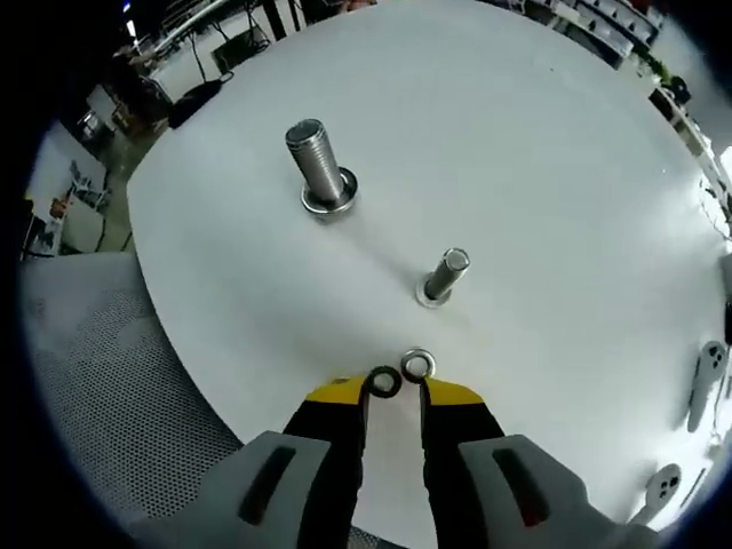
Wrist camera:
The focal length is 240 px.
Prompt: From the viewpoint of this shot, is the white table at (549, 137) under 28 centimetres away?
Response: yes

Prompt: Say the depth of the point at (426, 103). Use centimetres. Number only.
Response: 18.1

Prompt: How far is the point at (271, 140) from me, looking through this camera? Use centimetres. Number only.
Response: 18.2

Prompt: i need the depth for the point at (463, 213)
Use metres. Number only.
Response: 0.150

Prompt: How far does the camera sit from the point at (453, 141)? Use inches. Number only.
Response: 6.6

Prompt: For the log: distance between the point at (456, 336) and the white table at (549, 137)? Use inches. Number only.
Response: 8.3

